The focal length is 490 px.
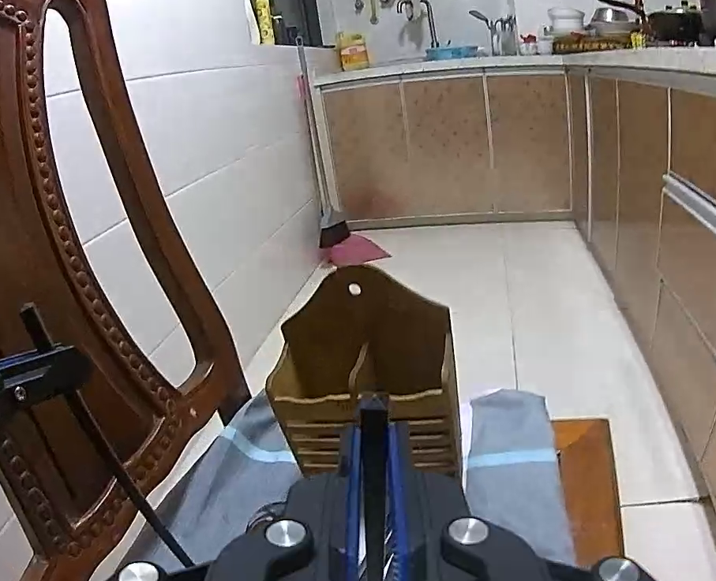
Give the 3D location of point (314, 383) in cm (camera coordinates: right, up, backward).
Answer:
(-3.8, -8.1, -41.9)

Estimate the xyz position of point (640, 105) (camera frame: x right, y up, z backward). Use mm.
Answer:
(699, 476, -1006)

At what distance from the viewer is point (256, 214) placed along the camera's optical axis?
1.545 m

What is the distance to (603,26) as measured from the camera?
162.9 centimetres

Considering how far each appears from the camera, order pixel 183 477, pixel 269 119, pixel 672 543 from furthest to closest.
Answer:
pixel 269 119
pixel 672 543
pixel 183 477

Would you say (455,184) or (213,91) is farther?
(455,184)

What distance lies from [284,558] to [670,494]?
0.987 meters

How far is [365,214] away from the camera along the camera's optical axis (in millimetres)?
2424

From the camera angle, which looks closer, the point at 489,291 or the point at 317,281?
the point at 489,291

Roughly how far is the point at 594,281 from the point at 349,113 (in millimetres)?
1333

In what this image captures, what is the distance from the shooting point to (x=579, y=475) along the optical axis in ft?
1.258

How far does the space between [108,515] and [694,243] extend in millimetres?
996

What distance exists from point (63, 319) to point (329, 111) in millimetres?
2066

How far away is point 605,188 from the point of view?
147.9cm

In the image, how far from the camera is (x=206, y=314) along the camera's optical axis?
49.6 centimetres

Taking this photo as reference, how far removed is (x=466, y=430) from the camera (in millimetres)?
466

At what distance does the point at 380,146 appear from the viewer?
7.319ft

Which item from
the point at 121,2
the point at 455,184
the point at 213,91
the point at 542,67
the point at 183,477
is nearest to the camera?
the point at 183,477

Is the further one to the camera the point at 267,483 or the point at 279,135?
the point at 279,135

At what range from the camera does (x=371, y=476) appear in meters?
0.115

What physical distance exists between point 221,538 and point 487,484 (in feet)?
0.811

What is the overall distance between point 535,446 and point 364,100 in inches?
79.59

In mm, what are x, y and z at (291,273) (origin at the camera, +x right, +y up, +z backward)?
(-244, 65, -1783)
